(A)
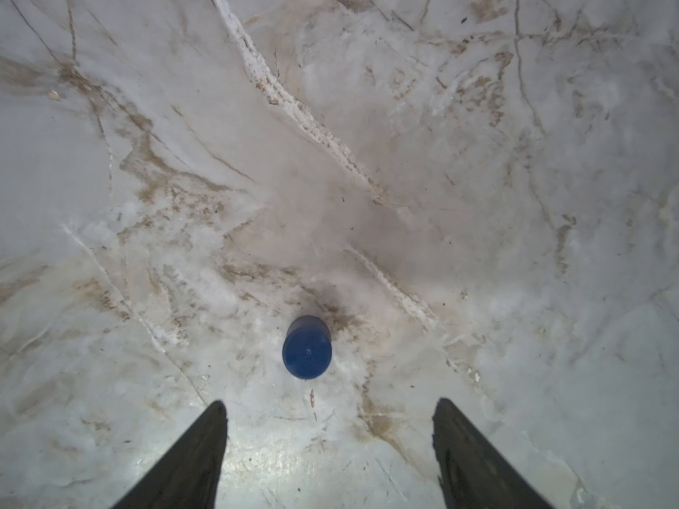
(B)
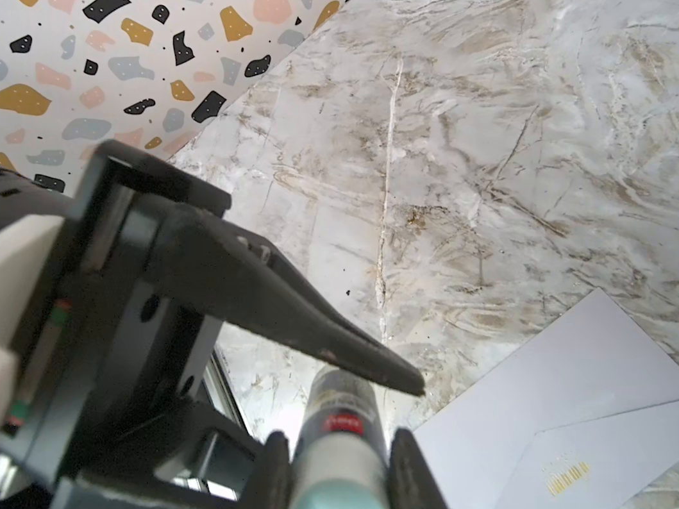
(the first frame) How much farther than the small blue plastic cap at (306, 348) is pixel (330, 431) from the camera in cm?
around 2.4 cm
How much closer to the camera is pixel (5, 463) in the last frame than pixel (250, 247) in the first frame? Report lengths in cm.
4.6 cm
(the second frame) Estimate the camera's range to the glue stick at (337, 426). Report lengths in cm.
around 10.3 cm
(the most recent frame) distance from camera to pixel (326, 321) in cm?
around 11.8 cm
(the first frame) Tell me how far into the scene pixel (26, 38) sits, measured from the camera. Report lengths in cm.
around 15.2 cm
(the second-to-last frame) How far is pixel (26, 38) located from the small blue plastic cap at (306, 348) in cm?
around 22.2 cm
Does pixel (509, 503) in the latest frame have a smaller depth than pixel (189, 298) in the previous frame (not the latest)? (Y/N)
N
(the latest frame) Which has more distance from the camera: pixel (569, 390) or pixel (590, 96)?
pixel (590, 96)
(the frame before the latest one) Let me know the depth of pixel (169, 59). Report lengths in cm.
around 15.9 cm
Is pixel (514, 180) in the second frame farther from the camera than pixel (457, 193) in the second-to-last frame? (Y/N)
Y
